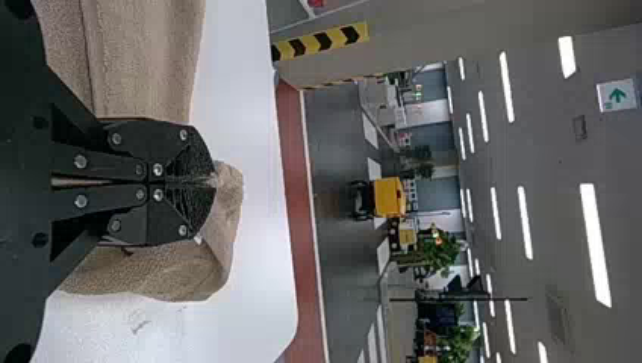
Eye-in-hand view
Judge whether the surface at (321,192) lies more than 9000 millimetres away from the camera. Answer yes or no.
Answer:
No.
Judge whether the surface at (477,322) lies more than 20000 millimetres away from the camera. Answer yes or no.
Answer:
No.
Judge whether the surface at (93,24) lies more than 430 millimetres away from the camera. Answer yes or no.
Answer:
No.
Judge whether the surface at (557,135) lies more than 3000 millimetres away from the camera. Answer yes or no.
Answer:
Yes.
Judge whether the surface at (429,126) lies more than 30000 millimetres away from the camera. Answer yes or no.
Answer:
No.
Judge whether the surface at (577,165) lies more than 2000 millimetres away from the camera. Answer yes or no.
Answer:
Yes.
